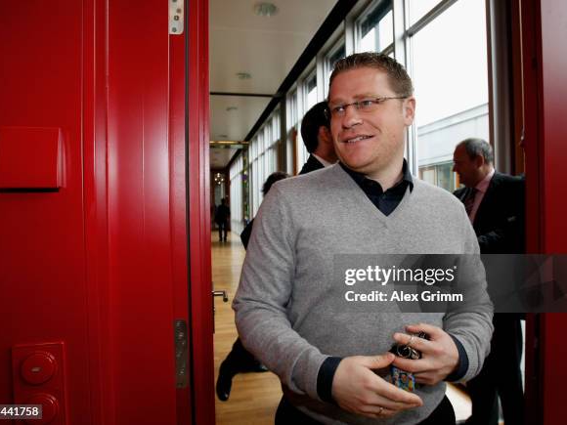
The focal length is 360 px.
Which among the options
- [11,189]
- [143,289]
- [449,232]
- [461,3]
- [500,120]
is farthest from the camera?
[461,3]

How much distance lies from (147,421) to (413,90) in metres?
1.14

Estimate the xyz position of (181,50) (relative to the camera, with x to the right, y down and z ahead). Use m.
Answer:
(-0.24, -0.38, 0.85)

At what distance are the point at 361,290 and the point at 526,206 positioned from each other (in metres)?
0.72

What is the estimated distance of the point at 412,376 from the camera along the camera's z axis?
2.67 ft

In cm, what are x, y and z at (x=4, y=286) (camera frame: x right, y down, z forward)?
(-53, 14, 69)

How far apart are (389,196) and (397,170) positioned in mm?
102

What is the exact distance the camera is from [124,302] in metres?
0.81

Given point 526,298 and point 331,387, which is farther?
point 526,298

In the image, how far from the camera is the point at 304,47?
5.56m

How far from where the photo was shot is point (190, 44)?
867 mm

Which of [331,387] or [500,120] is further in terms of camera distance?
[500,120]

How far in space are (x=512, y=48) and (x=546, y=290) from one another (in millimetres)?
1693

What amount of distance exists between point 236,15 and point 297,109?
2.69 m

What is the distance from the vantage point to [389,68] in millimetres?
1056

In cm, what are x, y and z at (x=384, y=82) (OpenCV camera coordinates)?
(29, -37, 104)

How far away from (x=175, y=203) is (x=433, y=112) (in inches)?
110

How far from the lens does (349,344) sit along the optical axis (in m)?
0.90

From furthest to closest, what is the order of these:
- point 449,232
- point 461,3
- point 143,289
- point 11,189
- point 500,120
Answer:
1. point 461,3
2. point 500,120
3. point 449,232
4. point 143,289
5. point 11,189

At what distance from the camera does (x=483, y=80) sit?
95.8 inches

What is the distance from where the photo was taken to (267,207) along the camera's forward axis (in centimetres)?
99

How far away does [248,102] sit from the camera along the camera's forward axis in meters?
8.50

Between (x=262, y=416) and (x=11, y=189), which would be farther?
(x=262, y=416)
